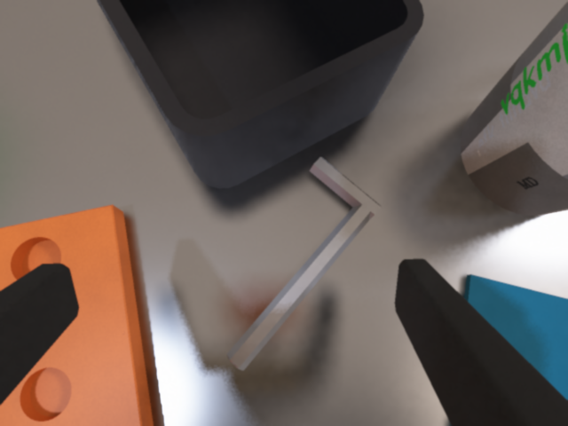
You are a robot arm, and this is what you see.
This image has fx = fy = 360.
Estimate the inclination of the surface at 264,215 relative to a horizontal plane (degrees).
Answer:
around 0 degrees
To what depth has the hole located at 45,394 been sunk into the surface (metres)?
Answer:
around 0.006 metres
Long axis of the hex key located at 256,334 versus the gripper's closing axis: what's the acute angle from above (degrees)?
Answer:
around 48 degrees
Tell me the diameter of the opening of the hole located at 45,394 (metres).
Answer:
around 0.017 metres
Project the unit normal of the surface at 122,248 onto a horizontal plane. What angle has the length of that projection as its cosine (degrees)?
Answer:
around 1 degree
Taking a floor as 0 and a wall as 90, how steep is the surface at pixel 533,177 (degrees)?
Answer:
around 85 degrees
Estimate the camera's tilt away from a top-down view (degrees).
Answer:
around 15 degrees
